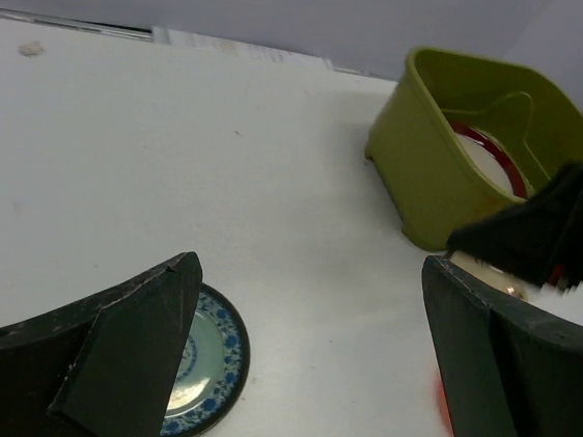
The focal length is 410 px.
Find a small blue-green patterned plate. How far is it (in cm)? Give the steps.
Location: (213, 370)
Endpoints: (194, 436), (231, 305)
Apparent size = √((231 − 194)² + (436 − 305)²) = 136 px
Real size ≈ 12.0 cm
Distance = focal length × real size ÷ apparent size = 410 × 12.0 ÷ 136 = 36.2 cm
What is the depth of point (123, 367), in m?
0.097
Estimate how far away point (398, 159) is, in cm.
58.3
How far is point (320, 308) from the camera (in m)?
0.474
